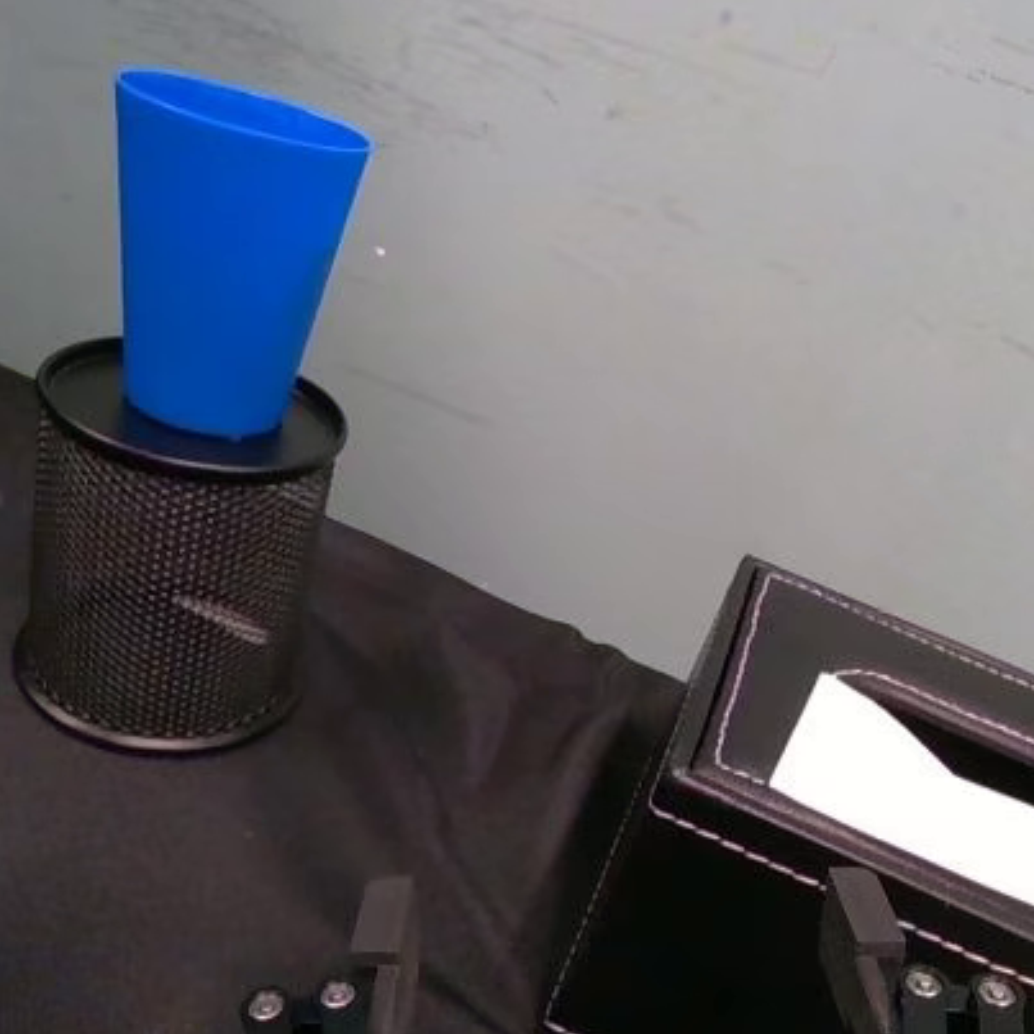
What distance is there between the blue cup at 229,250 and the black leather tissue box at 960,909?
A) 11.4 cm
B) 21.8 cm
B) 21.8 cm
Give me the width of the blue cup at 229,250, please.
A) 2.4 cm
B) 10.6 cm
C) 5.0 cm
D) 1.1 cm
C) 5.0 cm
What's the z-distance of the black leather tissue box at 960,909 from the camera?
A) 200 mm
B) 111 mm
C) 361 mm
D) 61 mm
A) 200 mm
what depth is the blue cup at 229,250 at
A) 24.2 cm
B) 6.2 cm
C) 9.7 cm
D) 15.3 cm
A) 24.2 cm
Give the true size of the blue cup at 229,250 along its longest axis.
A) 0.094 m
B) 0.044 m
A) 0.094 m
